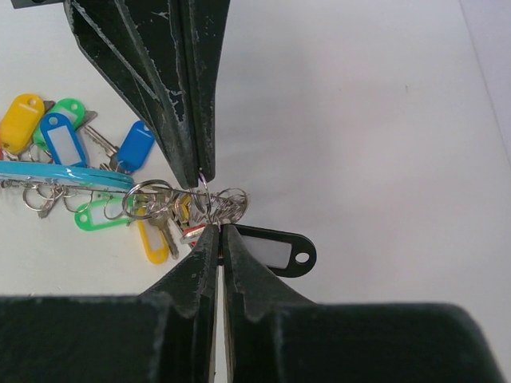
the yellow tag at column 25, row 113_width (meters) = 0.022
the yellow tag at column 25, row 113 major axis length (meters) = 0.048
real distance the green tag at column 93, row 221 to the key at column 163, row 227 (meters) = 0.055
